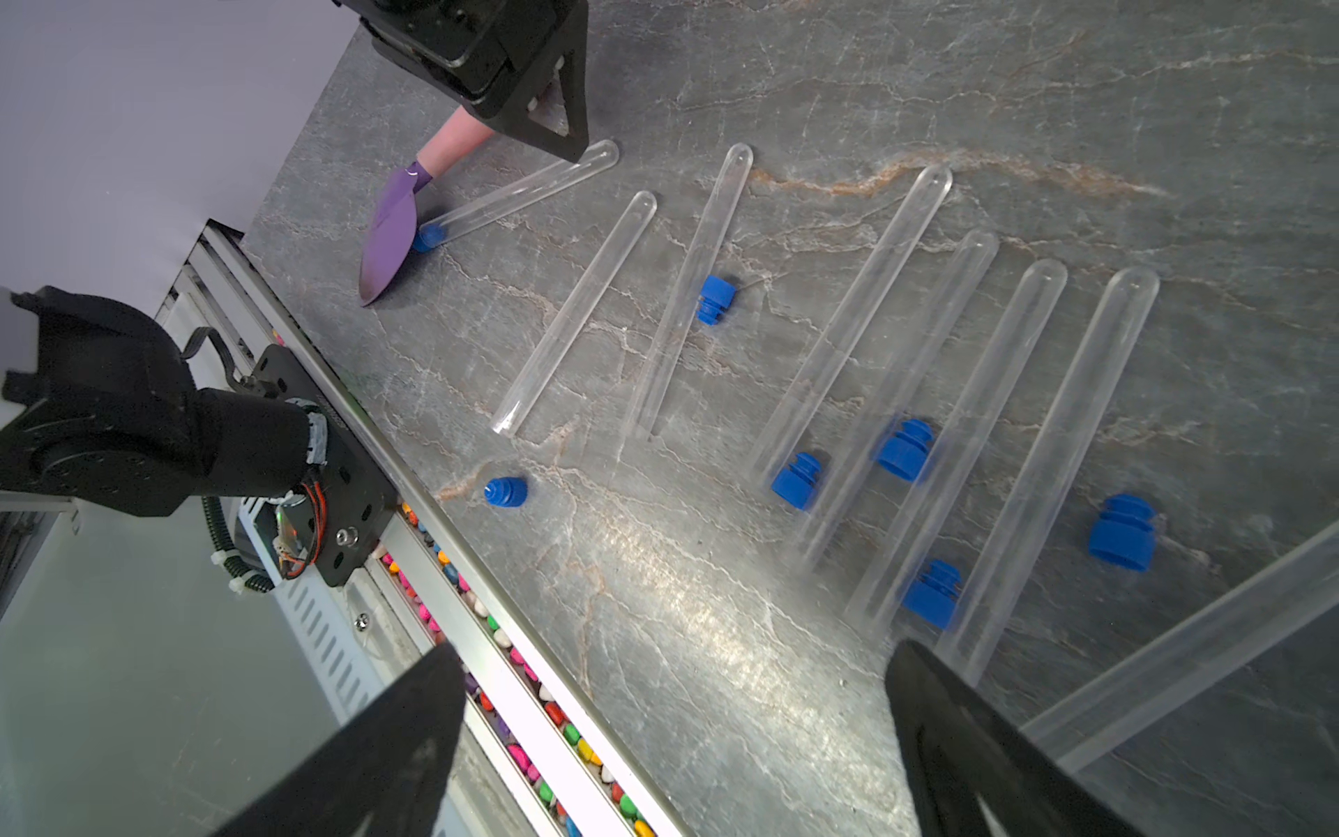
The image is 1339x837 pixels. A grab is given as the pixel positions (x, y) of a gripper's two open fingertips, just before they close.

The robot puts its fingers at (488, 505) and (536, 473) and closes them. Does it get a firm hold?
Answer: Yes

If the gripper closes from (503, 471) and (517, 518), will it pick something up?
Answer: Yes

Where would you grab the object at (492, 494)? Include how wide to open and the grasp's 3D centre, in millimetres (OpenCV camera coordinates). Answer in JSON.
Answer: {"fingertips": [[512, 468], [513, 517]], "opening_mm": 25, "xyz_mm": [-89, 44, 260]}

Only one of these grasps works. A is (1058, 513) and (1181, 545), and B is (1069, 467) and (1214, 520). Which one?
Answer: A

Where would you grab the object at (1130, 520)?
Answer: [[1050, 511], [1190, 549]]

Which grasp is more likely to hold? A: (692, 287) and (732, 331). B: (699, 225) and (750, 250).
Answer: A

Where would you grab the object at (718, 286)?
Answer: [[679, 284], [759, 324]]

